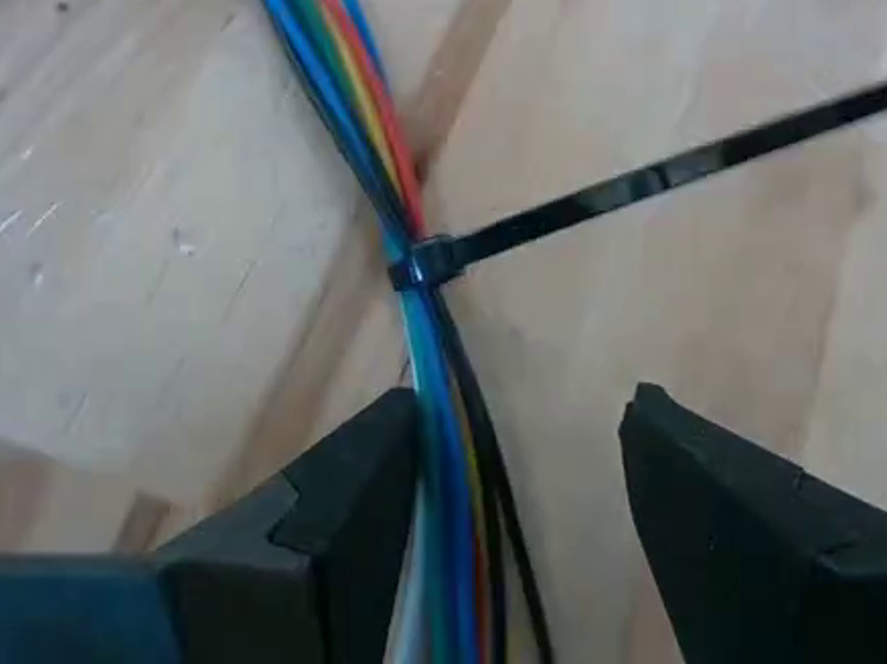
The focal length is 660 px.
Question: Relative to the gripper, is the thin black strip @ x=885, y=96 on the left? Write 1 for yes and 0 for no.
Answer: 0

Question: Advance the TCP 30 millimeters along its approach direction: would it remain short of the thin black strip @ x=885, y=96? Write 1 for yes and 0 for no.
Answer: 1

